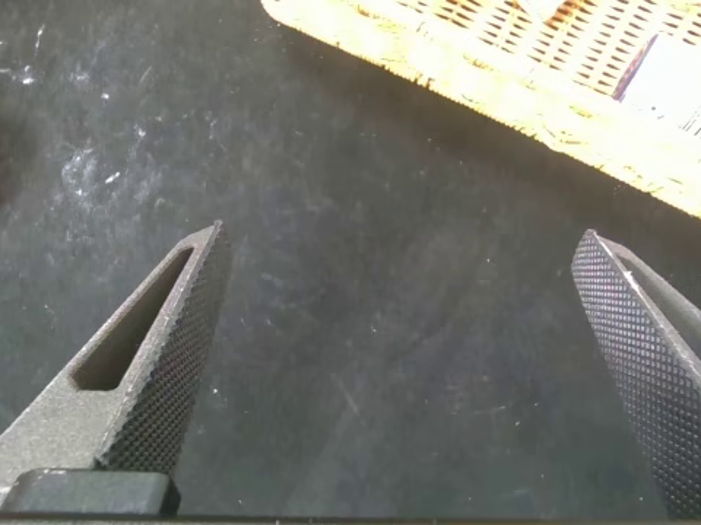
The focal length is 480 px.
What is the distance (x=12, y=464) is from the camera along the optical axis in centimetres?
6.8

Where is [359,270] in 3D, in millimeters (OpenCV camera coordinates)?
(6, 5, 285)

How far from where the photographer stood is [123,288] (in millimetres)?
316

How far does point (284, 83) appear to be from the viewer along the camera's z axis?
30.6cm

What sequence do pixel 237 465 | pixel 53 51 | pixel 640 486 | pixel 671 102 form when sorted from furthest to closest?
1. pixel 53 51
2. pixel 237 465
3. pixel 640 486
4. pixel 671 102

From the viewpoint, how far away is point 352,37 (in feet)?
0.90

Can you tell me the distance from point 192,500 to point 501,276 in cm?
23.3

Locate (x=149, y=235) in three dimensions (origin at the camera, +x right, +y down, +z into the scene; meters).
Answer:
(-0.131, -0.018, 0.315)

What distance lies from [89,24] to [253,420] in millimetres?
297

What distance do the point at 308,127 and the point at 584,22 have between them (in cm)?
17.1

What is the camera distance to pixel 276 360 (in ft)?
0.95

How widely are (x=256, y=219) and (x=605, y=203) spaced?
0.676 ft

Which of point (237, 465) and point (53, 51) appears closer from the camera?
point (237, 465)

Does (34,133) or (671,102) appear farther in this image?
(34,133)

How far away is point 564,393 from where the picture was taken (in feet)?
0.84

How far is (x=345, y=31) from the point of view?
273 millimetres

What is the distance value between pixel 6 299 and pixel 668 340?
0.38 metres

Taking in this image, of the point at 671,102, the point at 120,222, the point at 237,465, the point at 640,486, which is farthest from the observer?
the point at 120,222

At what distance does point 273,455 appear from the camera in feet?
0.94

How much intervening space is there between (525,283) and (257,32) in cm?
23.3

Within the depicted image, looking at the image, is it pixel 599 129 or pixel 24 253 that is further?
pixel 24 253

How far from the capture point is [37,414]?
76 millimetres

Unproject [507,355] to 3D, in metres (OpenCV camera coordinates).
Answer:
(0.089, 0.052, 0.264)
